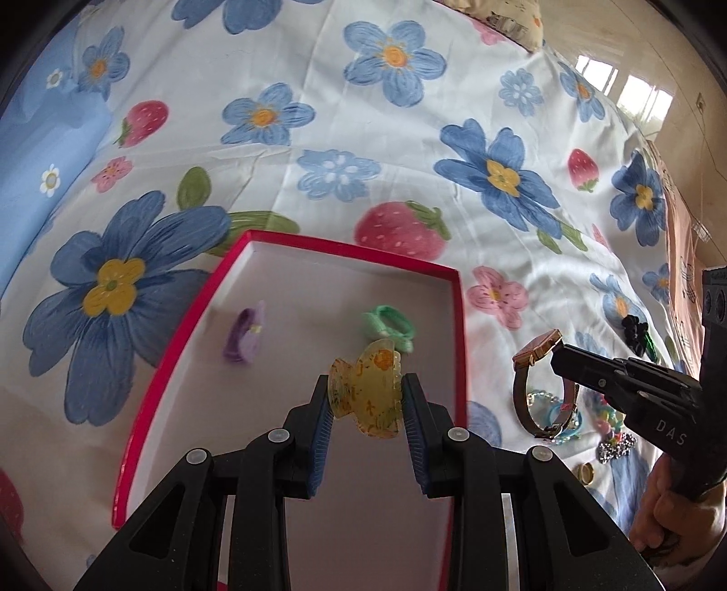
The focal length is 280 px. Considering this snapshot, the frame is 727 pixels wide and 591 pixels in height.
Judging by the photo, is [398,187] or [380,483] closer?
[380,483]

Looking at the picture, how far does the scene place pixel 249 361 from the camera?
19.7 cm

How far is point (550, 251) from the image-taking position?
1.155 ft

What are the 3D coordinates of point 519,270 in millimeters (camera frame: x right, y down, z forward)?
(187, -50, 308)

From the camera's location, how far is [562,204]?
1.505 ft

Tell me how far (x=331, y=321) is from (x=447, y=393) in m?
0.110

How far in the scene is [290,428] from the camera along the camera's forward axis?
0.085 m

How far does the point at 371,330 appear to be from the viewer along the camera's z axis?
21.4cm

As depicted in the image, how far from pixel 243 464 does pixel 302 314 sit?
17.2 cm

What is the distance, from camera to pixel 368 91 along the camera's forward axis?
13.57 inches

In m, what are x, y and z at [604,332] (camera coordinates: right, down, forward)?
(0.326, 0.029, 0.284)

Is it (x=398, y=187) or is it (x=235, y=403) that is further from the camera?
(x=398, y=187)

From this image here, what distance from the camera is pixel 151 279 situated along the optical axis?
209mm

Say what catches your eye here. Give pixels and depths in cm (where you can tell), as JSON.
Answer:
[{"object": "black scrunchie", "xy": [636, 332]}, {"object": "red-rimmed box", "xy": [457, 318], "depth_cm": 22.9}, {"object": "floral bedsheet", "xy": [409, 150], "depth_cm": 40.0}]

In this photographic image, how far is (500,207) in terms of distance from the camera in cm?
39.8

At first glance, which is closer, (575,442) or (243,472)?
(243,472)

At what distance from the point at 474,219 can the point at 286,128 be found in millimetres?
305
